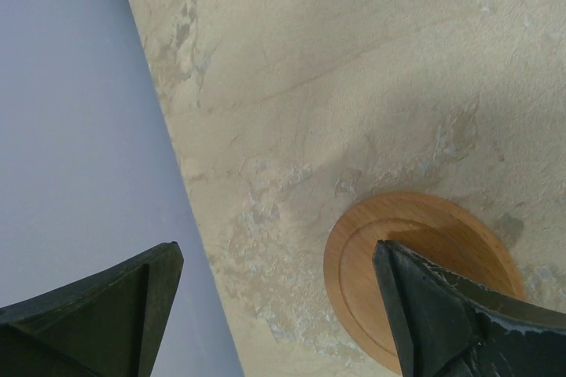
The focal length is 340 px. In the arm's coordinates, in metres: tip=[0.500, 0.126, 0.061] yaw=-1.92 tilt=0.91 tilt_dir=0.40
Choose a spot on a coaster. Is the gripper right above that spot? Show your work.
Coaster: at (415, 219)
Where the gripper would land: (332, 227)
Offset right in the picture: about 0.046 m
Offset up in the picture: about 0.015 m
Picture right, in the arm's axes = (cos(yaw), sin(yaw)) = (cos(-1.92), sin(-1.92)) = (-0.342, -0.940)
Picture up, in the arm's axes = (-sin(yaw), cos(yaw)) = (0.940, -0.342)
Move = offset right * picture right + offset up * picture up = 0.046 * (-0.342, -0.940) + 0.015 * (0.940, -0.342) = (-0.002, -0.048) m
Goal = tip + move = (0.500, 0.126) + (-0.002, -0.048) = (0.498, 0.078) m
Length of the move = sqrt((-0.002)^2 + (-0.048)^2) = 0.048 m
Lined up (within 0.02 m)? 0.048 >= 0.02, so no
